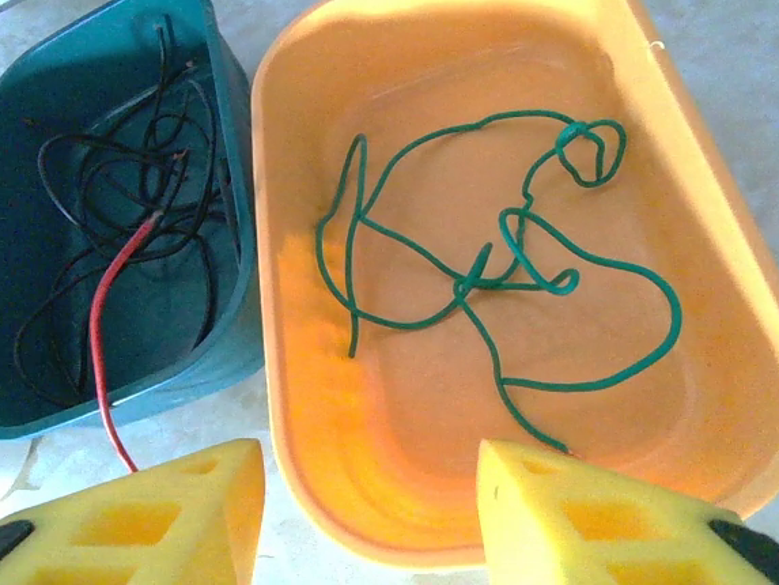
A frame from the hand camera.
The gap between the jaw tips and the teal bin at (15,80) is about 35 centimetres.
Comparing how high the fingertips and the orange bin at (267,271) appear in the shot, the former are lower.
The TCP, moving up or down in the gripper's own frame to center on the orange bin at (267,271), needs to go 2 centimetres down.
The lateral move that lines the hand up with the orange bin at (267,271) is 4 centimetres to the left.
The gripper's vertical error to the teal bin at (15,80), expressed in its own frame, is 3 centimetres up.
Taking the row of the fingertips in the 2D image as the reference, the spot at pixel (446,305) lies above it.
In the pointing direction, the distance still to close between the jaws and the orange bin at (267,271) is 12 centimetres.
